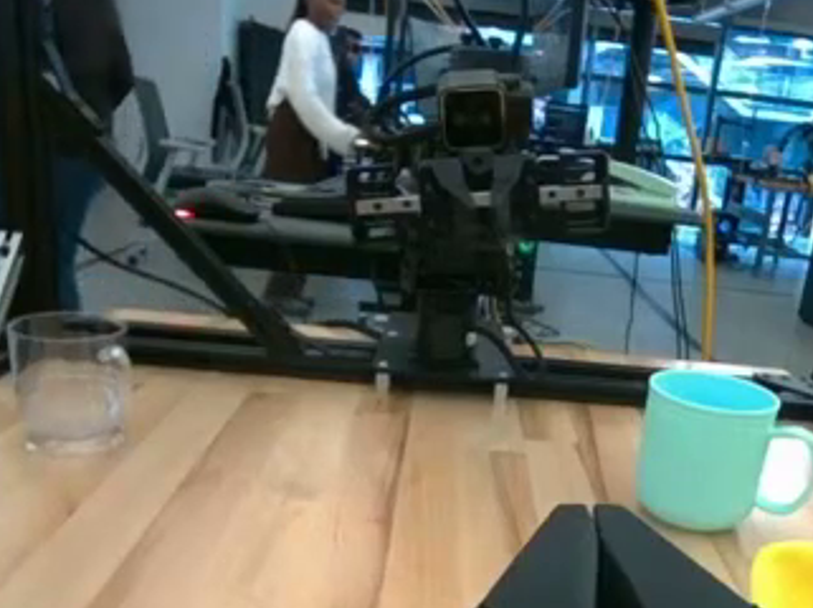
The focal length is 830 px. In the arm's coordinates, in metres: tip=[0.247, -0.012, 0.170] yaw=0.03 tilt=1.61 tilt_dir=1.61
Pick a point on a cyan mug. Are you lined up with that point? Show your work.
Cyan mug: pixel (712, 426)
Where the gripper would land if lowered vertically: below the picture
Error right in the picture ≈ 0.122 m
Error up in the picture ≈ 0.397 m
Picture right, in the arm's axes = (cos(yaw), sin(yaw)) = (cos(0.03), sin(0.03)) = (1.000, 0.030)
Picture up, in the arm's axes = (-sin(yaw), cos(yaw)) = (-0.030, 1.000)
Move = error right × picture right + error up × picture up = 0.122 × (1.000, 0.030) + 0.397 × (-0.030, 1.000) = (0.110, 0.401) m
Target = tip + move = (0.247, -0.012) + (0.110, 0.401) = (0.357, 0.389) m
Distance to move = √(0.110² + 0.401²) = 0.416 m
Lined up (within 0.02 m)? 0.416 ≥ 0.02, so no
